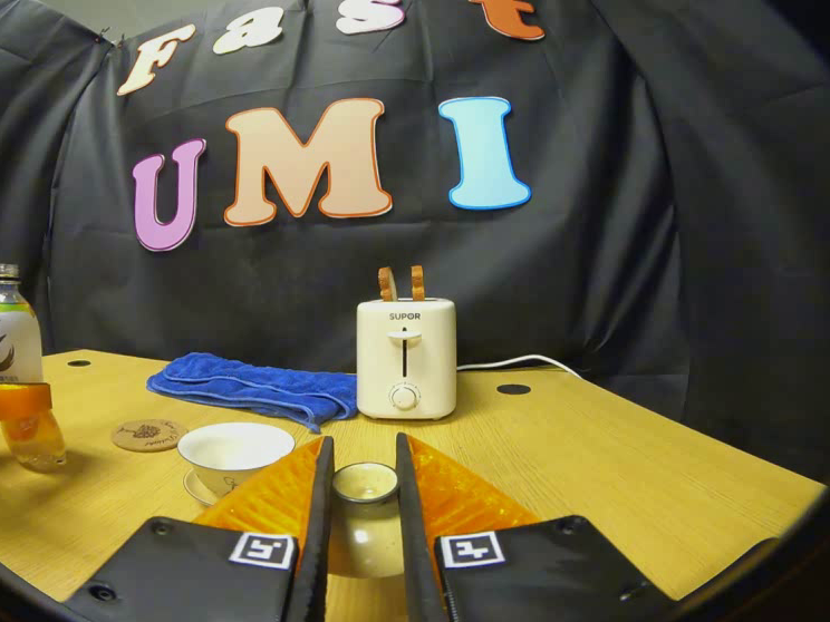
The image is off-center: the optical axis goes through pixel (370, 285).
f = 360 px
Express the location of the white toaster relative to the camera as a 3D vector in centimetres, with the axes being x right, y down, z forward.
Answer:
4.5, 6.1, 43.9
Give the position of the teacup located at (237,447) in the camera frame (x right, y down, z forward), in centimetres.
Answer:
-11.0, 15.4, 25.7
